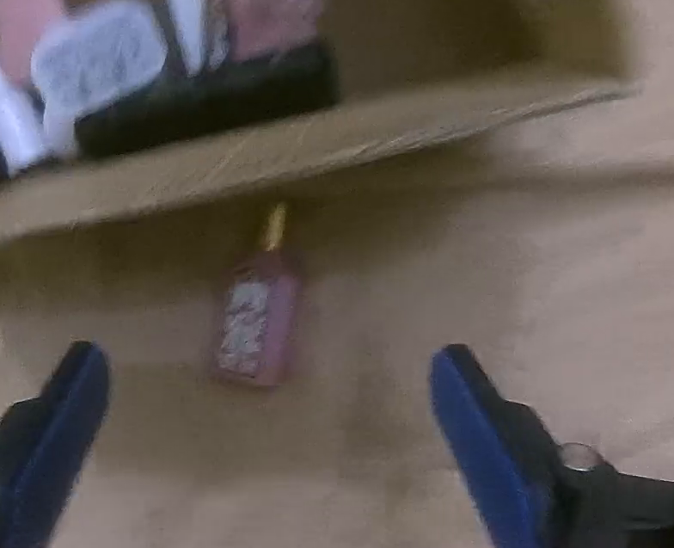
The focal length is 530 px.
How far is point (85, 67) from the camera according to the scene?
5.56 inches

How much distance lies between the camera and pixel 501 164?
163 mm

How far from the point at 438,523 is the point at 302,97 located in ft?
0.471

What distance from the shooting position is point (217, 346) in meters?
0.182

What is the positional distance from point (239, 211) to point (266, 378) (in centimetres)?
5.8

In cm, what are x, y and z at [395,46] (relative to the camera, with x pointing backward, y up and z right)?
(-16.2, 7.4, 2.1)

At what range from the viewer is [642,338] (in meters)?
0.153

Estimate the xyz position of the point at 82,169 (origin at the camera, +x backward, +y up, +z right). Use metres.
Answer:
(-0.158, 0.033, -0.084)

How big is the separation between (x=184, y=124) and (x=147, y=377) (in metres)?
0.097

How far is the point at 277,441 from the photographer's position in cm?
17.8

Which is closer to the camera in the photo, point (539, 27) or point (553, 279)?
point (539, 27)

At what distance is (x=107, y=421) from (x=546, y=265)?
0.172 metres

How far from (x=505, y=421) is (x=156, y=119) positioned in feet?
0.417

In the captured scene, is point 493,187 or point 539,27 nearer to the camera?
point 539,27

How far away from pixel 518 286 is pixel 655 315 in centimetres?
5.0

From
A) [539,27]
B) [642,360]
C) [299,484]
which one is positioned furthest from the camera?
[299,484]

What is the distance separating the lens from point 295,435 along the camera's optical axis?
6.96 inches

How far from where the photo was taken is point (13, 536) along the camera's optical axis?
0.061m

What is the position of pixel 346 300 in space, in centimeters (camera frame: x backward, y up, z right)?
(-17.4, -0.9, 0.3)

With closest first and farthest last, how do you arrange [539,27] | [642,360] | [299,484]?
[539,27] → [642,360] → [299,484]

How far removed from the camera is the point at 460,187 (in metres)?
0.166

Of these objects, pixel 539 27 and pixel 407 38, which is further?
pixel 407 38

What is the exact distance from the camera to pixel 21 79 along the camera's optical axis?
171 millimetres
